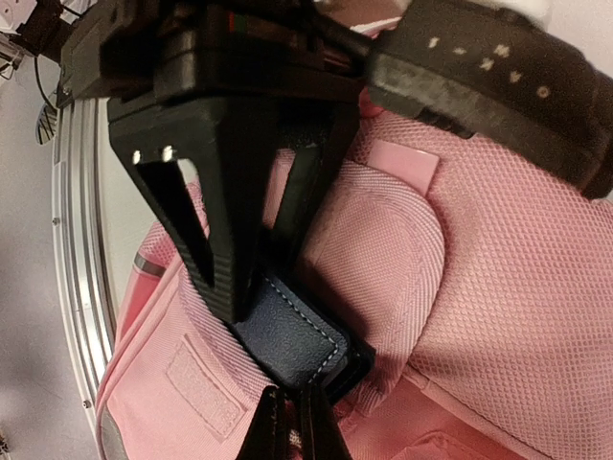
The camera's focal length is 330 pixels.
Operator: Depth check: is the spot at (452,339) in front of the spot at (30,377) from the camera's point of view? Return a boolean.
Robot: True
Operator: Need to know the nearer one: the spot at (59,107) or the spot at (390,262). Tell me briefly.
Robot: The spot at (390,262), by the look of it.
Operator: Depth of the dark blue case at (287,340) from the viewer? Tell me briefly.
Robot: Close to 10.6 centimetres.
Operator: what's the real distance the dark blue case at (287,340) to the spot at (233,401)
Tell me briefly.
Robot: Around 3.5 centimetres, point to point.
